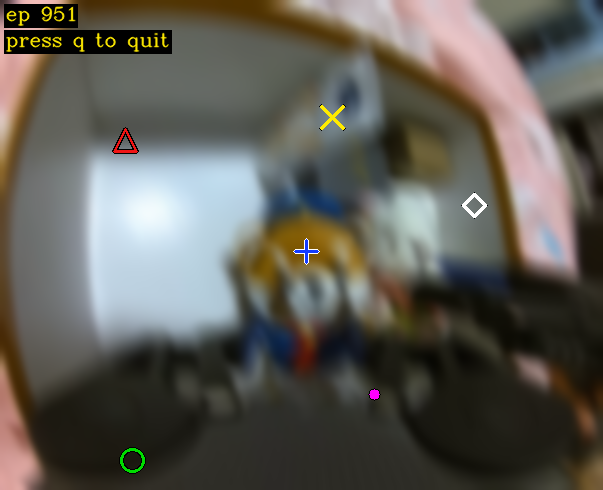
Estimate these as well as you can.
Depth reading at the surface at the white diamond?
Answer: about 21.7 cm
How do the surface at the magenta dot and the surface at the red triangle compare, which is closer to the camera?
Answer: the surface at the magenta dot
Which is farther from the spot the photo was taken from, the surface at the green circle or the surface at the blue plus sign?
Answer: the surface at the blue plus sign
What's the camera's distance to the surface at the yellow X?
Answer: about 13.5 cm
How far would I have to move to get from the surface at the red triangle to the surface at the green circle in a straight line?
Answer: about 18.8 cm
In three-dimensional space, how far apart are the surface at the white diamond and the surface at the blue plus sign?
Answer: about 17.5 cm
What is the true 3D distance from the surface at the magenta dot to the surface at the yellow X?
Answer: about 12.8 cm
